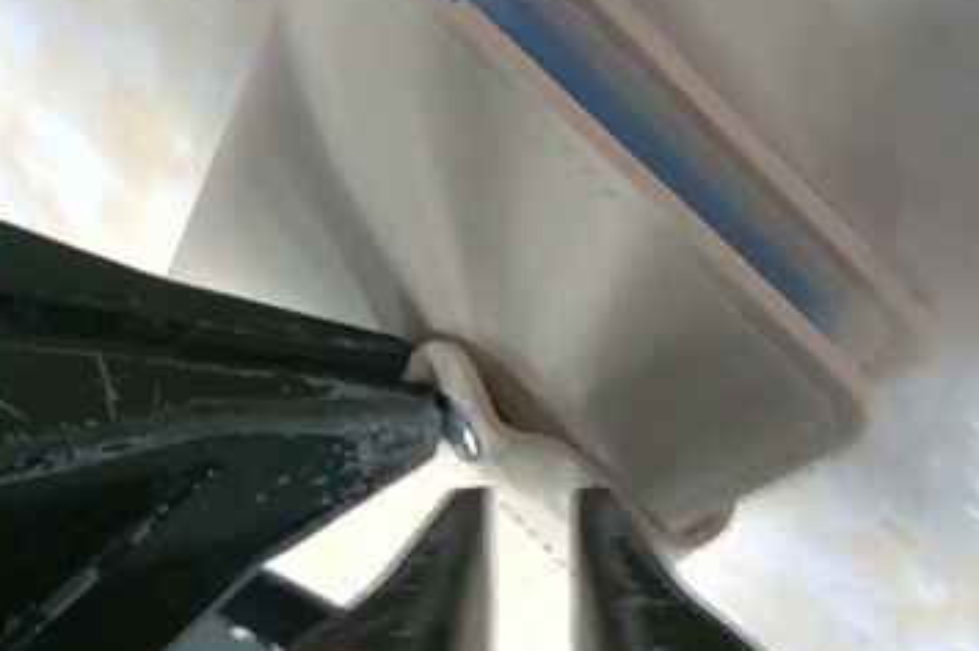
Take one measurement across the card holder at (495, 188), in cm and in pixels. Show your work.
Physical size ~ 8.2 cm
Opposite edges: (265, 41), (897, 368)
Size in the image = sqrt((897 - 265)**2 + (368 - 41)**2) = 712 px
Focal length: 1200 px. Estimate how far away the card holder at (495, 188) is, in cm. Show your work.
Distance = focal length * physical size / size in the image = 1200 * 8.2 / 712 = 13.8 cm
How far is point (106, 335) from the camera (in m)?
0.117
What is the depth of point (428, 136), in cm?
12.7
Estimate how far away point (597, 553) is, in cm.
11.8
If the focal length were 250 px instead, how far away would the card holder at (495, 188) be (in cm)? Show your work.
Distance = focal length * physical size / size in the image = 250 * 8.2 / 712 = 2.9 cm
